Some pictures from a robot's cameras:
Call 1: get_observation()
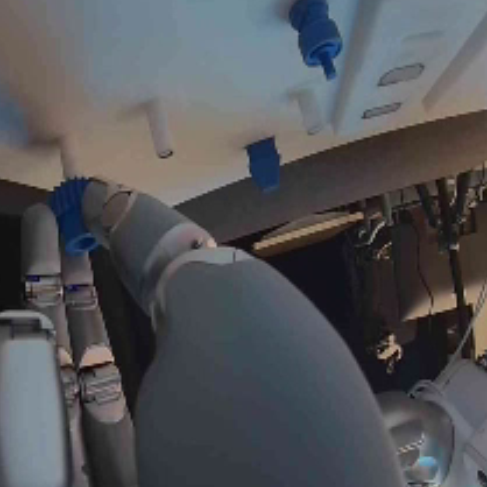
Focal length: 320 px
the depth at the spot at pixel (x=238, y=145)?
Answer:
Roughly 20.2 cm.
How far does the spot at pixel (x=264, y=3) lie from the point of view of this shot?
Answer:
The camera is 9.4 cm from the spot at pixel (x=264, y=3).
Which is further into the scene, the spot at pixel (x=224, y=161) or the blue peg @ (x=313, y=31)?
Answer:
The spot at pixel (x=224, y=161), I'd say.
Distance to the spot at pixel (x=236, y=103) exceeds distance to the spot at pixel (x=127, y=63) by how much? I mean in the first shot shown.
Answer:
Roughly 5.4 cm farther from the camera.
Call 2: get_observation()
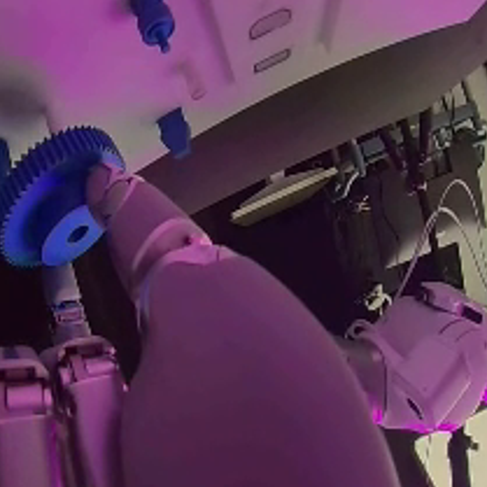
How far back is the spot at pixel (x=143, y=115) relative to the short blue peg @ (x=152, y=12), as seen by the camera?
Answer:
9.0 cm farther.
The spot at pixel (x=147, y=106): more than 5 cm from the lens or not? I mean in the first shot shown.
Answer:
Yes.
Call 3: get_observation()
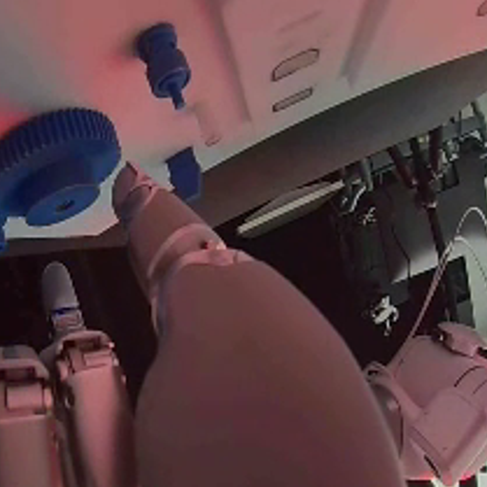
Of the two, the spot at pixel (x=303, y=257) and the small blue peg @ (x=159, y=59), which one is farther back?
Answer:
Farther: the spot at pixel (x=303, y=257)
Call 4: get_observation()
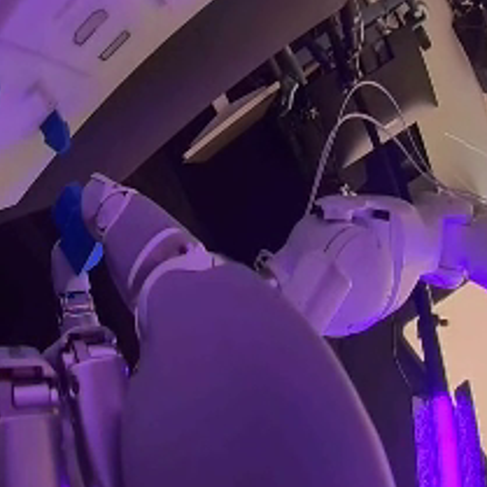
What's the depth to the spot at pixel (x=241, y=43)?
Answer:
About 42.7 cm from the camera.
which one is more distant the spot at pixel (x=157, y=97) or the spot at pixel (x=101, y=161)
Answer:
The spot at pixel (x=101, y=161).
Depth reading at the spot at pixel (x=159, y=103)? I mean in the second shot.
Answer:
19.6 cm from the camera.
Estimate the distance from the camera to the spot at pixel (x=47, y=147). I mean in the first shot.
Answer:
It's about 11.9 cm away.
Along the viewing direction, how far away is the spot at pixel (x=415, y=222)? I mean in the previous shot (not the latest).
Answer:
Looks like 139.3 cm.
